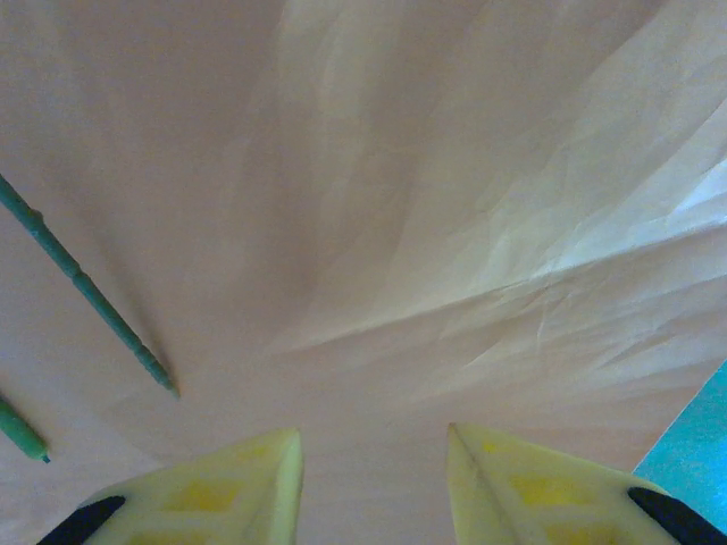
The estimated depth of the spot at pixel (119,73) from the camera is 10.2 centimeters.
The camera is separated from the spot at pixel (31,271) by 12.6 centimeters.
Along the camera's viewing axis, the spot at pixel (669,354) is 10.7 centimeters out.
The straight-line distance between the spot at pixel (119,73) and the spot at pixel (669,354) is 14.8 centimeters.
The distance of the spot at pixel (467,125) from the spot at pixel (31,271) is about 12.6 centimeters.
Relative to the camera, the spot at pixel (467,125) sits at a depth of 9.5 centimeters.
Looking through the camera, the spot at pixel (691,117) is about 8.8 centimeters away.
